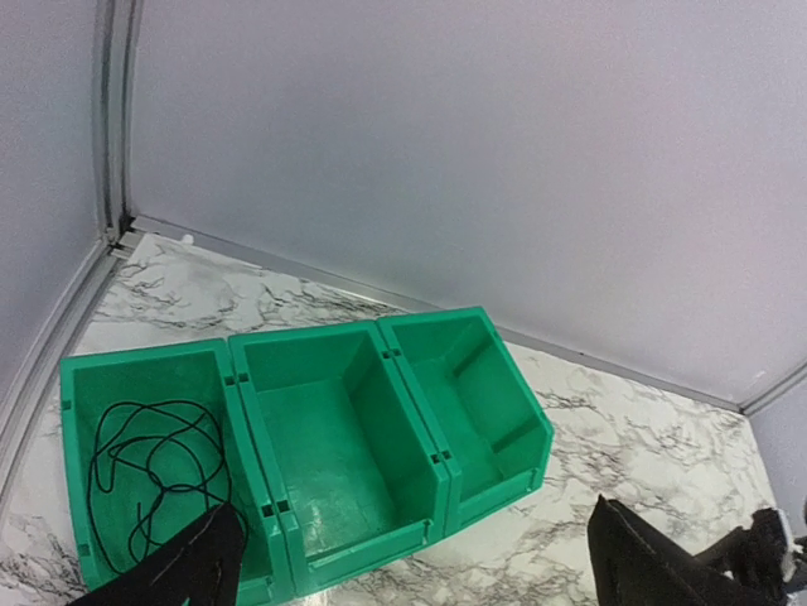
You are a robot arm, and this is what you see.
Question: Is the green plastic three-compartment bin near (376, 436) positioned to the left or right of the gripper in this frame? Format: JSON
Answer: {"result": "left"}

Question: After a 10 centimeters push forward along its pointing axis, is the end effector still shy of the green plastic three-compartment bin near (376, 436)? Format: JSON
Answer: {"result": true}

